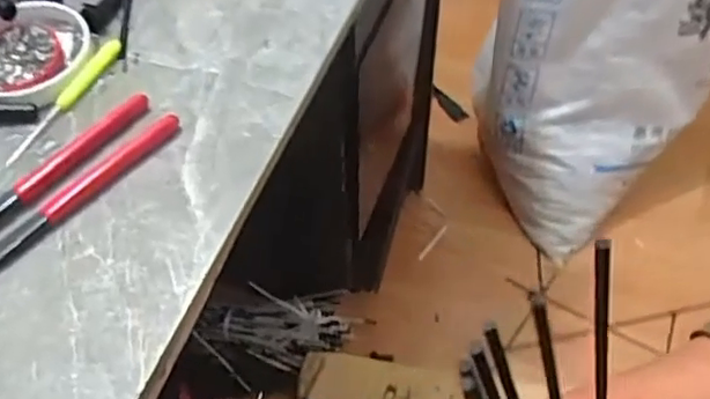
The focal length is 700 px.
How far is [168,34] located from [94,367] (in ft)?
0.835

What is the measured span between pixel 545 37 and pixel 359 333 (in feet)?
1.845

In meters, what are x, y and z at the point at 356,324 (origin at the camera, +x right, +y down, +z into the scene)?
(0.002, 0.218, 1.199)

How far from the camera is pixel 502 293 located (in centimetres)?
128.7

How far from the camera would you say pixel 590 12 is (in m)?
1.124

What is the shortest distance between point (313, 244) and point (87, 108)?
0.573 m

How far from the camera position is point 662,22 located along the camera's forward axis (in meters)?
1.155

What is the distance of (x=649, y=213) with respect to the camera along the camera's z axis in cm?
137.5

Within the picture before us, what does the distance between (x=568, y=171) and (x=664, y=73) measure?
21.6 centimetres

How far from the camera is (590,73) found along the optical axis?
1.176m

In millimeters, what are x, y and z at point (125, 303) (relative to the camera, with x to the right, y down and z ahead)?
(-126, 58, 378)

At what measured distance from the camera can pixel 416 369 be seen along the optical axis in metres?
1.194

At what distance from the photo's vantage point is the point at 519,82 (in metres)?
1.191

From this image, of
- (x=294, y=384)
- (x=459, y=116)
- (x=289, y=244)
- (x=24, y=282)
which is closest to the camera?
(x=24, y=282)

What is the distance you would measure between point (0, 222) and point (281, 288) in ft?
2.294

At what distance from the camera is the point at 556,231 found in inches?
52.00

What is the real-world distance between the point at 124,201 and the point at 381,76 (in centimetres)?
97.2

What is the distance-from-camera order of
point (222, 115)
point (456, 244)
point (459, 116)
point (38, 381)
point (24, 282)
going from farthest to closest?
point (459, 116)
point (456, 244)
point (222, 115)
point (24, 282)
point (38, 381)

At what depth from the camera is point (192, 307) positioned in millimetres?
380

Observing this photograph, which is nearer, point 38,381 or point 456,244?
point 38,381

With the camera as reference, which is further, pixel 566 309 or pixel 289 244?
pixel 566 309

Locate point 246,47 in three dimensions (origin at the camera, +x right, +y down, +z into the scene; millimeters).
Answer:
(-75, -102, 504)

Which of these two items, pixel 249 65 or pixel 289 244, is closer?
pixel 249 65
